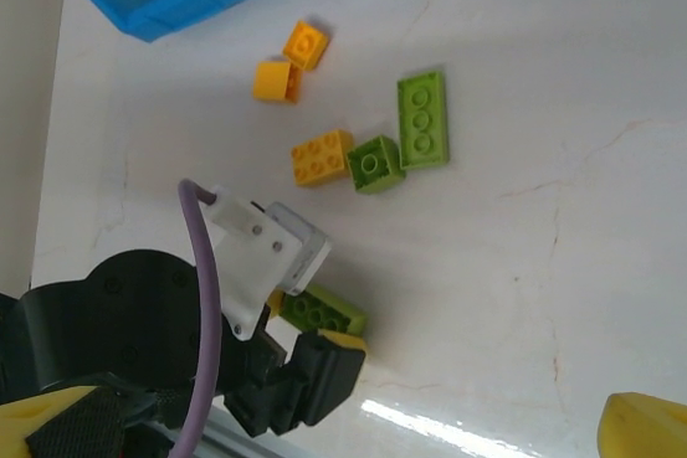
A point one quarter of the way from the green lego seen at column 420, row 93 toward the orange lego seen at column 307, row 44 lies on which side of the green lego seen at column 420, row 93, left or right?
left
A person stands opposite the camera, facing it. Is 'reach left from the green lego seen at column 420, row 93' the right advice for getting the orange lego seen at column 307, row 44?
no
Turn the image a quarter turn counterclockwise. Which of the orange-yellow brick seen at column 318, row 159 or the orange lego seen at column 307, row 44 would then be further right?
the orange-yellow brick
